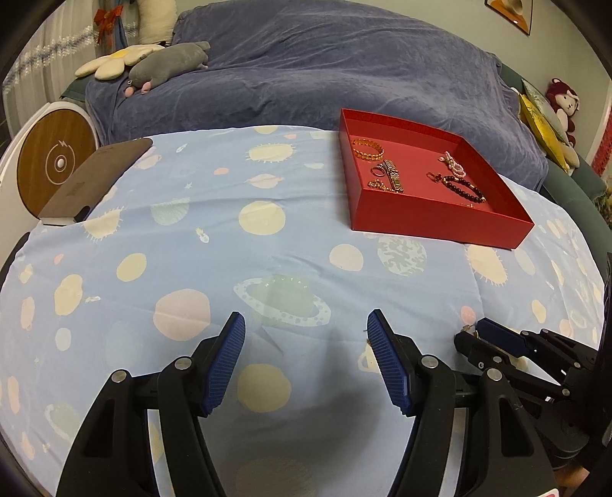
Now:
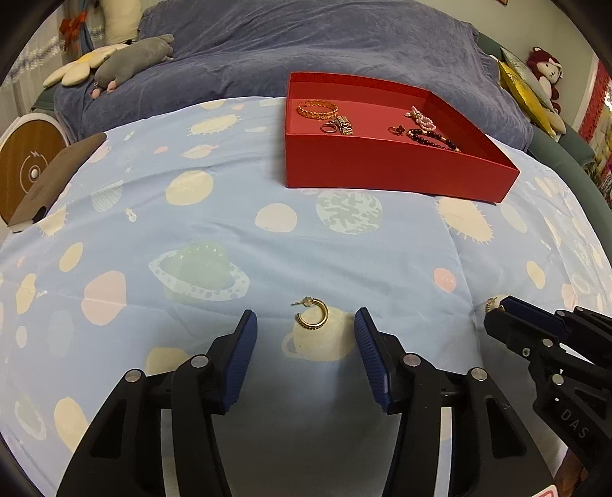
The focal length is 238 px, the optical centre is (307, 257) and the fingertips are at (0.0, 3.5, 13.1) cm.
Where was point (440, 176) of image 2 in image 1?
[470, 228]
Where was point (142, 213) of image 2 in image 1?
[215, 235]
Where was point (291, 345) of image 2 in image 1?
[365, 361]
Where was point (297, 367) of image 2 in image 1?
[369, 378]
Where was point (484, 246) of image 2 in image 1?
[499, 288]
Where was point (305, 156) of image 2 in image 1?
[370, 207]
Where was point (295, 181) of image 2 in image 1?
[358, 225]
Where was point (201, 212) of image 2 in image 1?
[278, 244]
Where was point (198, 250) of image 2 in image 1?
[283, 281]
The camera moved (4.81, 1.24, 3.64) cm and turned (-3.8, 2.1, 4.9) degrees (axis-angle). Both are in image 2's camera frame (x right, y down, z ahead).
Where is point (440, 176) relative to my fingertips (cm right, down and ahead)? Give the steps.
Same point in image 1: (470, 228)
Lens distortion: too large to triangulate
Estimated depth ≈ 17.7 cm
Right of the camera ≈ 11.8 cm
Down from the camera ≈ -7.1 cm
From the fingertips = (right, down, depth) - fingertips = (11.8, -7.1, 17.7) - (0.0, 3.5, 13.1) = (11.8, -10.6, 4.6) cm
Would the fingertips close on that exact spot? no
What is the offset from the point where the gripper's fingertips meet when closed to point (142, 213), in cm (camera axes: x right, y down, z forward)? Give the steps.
Same point in image 1: (215, 235)
Lens distortion: too large to triangulate
Estimated depth ≈ 16.5 cm
Right of the camera ≈ -14.1 cm
Down from the camera ≈ -3.7 cm
From the fingertips = (right, down, depth) - fingertips = (-14.1, -3.7, 16.5) - (0.0, 3.5, 13.1) = (-14.1, -7.2, 3.4) cm
Would the fingertips close on that exact spot? no
